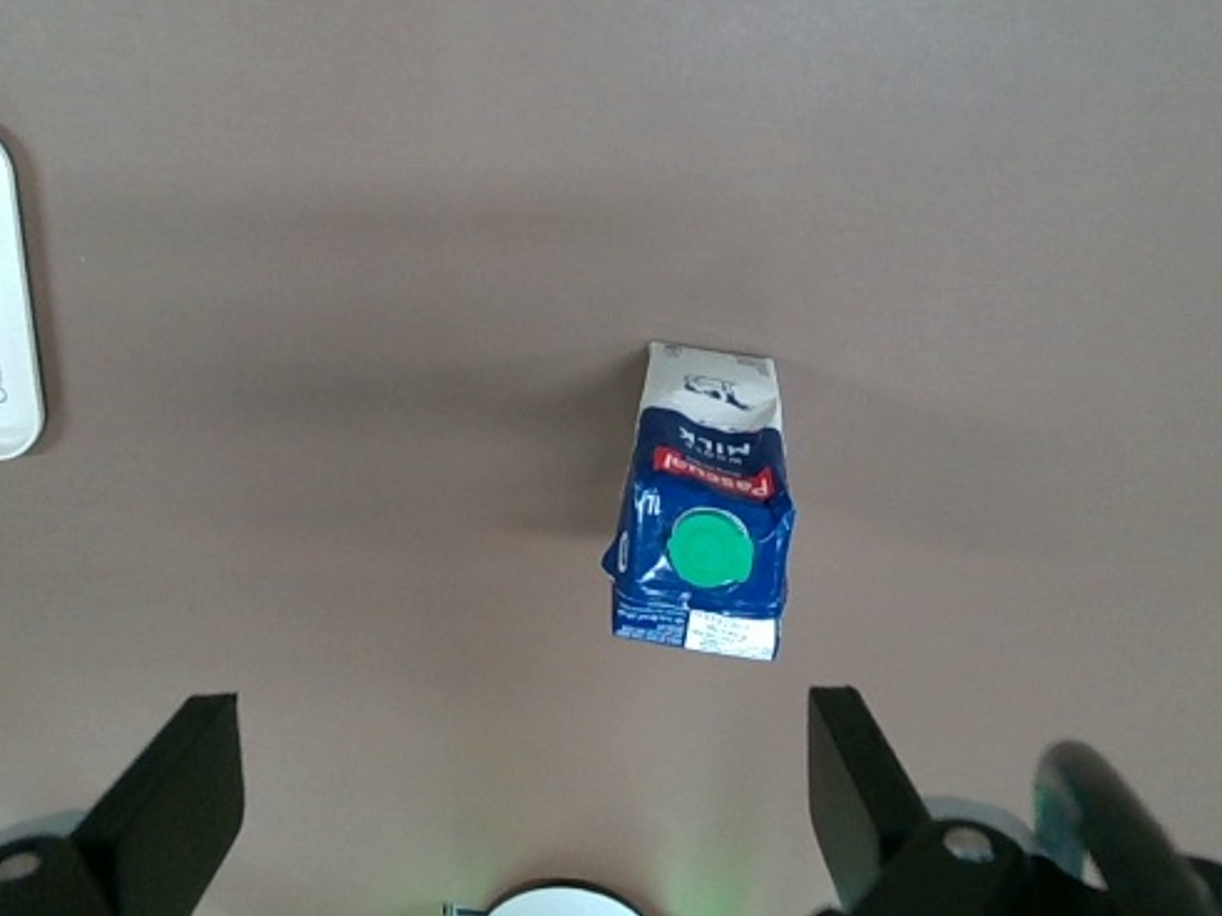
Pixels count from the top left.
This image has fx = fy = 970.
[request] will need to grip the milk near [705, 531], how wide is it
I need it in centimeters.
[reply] 7.2
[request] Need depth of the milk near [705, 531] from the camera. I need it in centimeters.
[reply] 40.0
